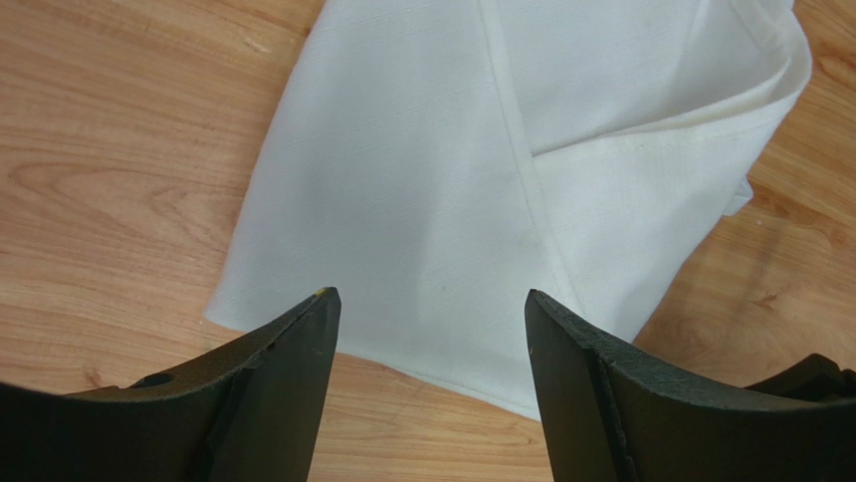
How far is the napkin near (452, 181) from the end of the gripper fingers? roughly 69 mm
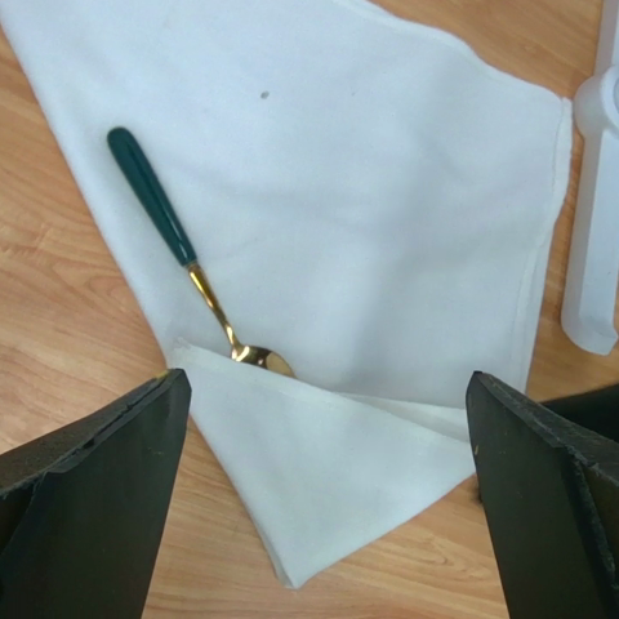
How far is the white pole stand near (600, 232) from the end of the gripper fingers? roughly 316 mm
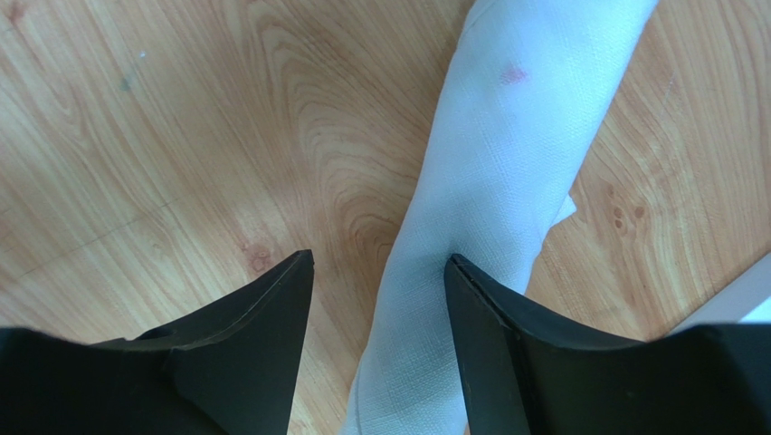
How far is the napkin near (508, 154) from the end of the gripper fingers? roughly 61 mm
